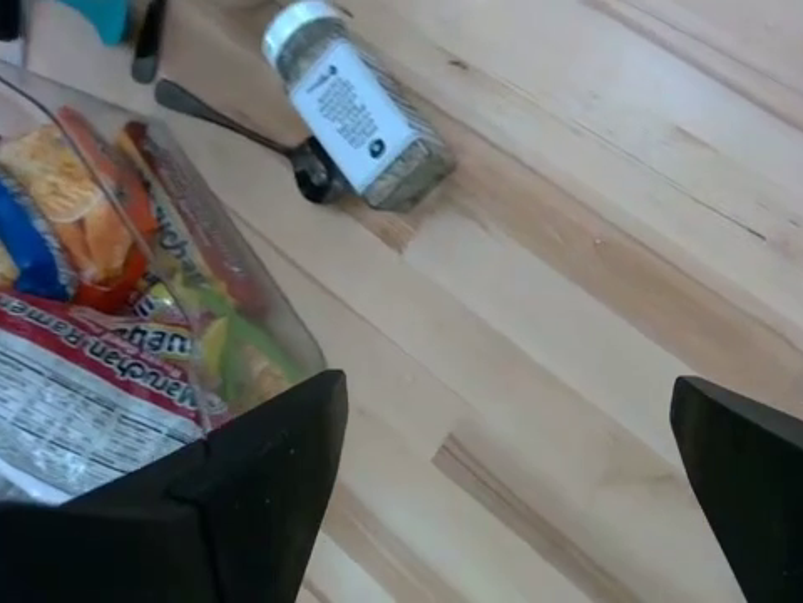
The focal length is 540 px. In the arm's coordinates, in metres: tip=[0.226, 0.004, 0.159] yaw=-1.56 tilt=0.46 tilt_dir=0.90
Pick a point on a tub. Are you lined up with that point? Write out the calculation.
Tub: at (255, 319)
Where the gripper would land: (611, 317)
Gap right in the picture ~ -0.202 m
Gap up in the picture ~ -0.006 m
Picture right, in the arm's axes = (cos(yaw), sin(yaw)) = (cos(-1.56), sin(-1.56)) = (0.011, -1.000)
Picture up, in the arm's axes = (-sin(yaw), cos(yaw)) = (1.000, 0.011)
Move = gap right * picture right + gap up * picture up = -0.202 * (0.011, -1.000) + (-0.006) * (1.000, 0.011) = (-0.008, 0.202) m
Goal = tip + move = (0.226, 0.004) + (-0.008, 0.202) = (0.218, 0.206) m
Distance to move = sqrt((-0.008)**2 + 0.202**2) = 0.202 m
Lined up (within 0.02 m)? 0.202 >= 0.02, so no
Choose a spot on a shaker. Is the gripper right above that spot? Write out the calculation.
Shaker: at (353, 109)
Where the gripper would land: (611, 317)
Gap right in the picture ~ -0.116 m
Gap up in the picture ~ 0.101 m
Picture right, in the arm's axes = (cos(yaw), sin(yaw)) = (cos(-1.56), sin(-1.56)) = (0.011, -1.000)
Picture up, in the arm's axes = (-sin(yaw), cos(yaw)) = (1.000, 0.011)
Move = gap right * picture right + gap up * picture up = -0.116 * (0.011, -1.000) + 0.101 * (1.000, 0.011) = (0.100, 0.117) m
Goal = tip + move = (0.226, 0.004) + (0.100, 0.117) = (0.326, 0.121) m
Distance to move = sqrt(0.100**2 + 0.117**2) = 0.154 m
Lined up (within 0.02 m)? 0.154 >= 0.02, so no
